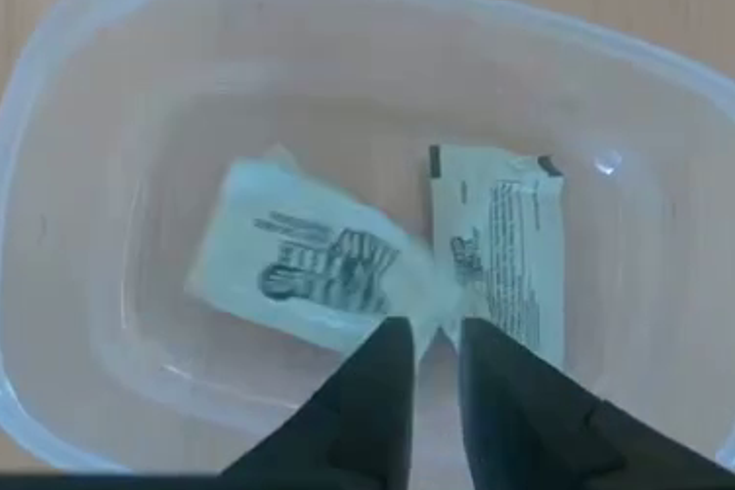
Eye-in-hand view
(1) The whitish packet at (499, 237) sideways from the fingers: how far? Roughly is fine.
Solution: 0.02 metres right.
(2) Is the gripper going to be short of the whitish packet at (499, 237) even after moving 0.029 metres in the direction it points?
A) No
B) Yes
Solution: B
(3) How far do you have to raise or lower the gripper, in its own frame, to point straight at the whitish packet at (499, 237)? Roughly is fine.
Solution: 0.01 metres up.
